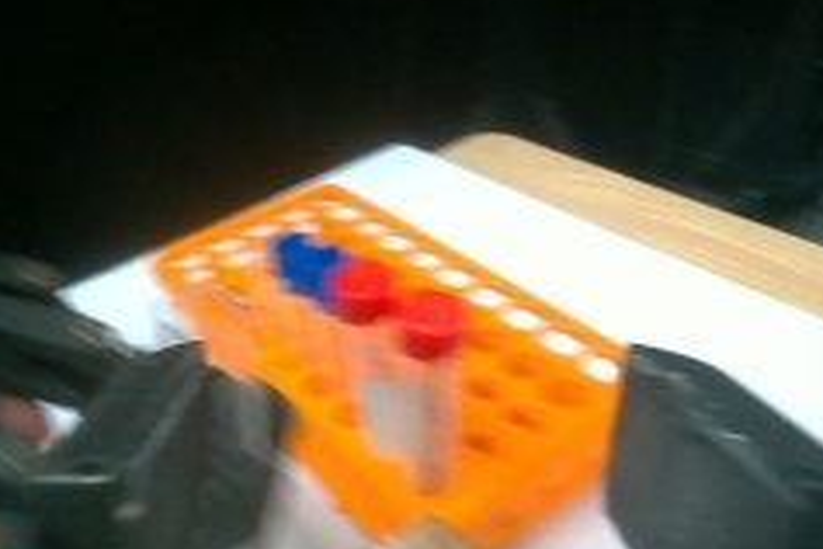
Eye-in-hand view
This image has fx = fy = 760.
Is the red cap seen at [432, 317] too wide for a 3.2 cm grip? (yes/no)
no
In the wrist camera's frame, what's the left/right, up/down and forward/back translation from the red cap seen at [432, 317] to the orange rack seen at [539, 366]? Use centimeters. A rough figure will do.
right: 6 cm; down: 1 cm; forward: 9 cm
